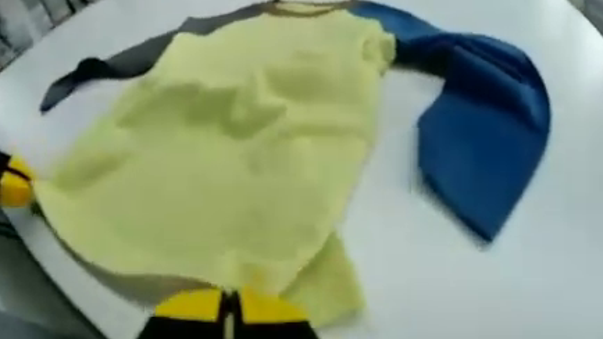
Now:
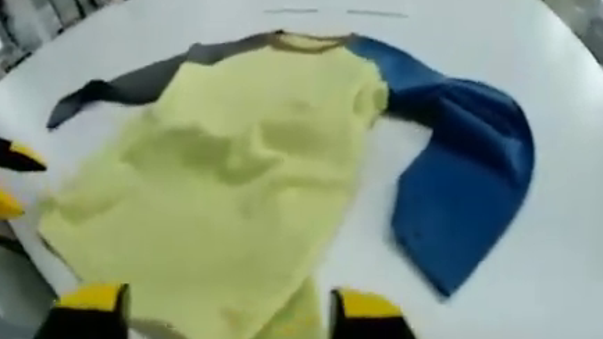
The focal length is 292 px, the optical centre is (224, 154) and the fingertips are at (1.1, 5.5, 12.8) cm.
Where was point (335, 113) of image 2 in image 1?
[343, 59]
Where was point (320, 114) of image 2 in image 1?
[328, 60]
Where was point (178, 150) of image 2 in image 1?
[178, 109]
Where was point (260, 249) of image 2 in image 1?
[275, 202]
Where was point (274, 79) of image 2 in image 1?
[273, 39]
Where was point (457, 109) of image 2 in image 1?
[469, 55]
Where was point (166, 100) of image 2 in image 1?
[161, 65]
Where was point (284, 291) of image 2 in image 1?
[309, 246]
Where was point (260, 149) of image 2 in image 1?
[266, 97]
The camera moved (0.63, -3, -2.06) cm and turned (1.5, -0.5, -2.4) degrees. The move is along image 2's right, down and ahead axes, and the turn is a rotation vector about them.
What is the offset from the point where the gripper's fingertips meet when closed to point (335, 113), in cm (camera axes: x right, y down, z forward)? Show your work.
Match in image 1: (343, 59)
Lens distortion: too large to triangulate
Depth by eye ≈ 22.6 cm
Right of the camera ≈ 9.1 cm
Down from the camera ≈ -3.4 cm
From the fingertips = (right, down, depth) - fingertips = (9.1, -3.4, 22.6) - (1.1, 5.5, 12.8) = (8.0, -8.9, 9.8) cm
Is that point where the fingertips would close? no
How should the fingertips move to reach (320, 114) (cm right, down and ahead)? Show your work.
Match in image 1: (328, 60)
Lens distortion: too large to triangulate
Depth by eye ≈ 22.7 cm
Right of the camera ≈ 7.8 cm
Down from the camera ≈ -3.3 cm
From the fingertips = (right, down, depth) - fingertips = (7.8, -3.3, 22.7) - (1.1, 5.5, 12.8) = (6.7, -8.8, 9.9) cm
Is that point where the fingertips would close? no
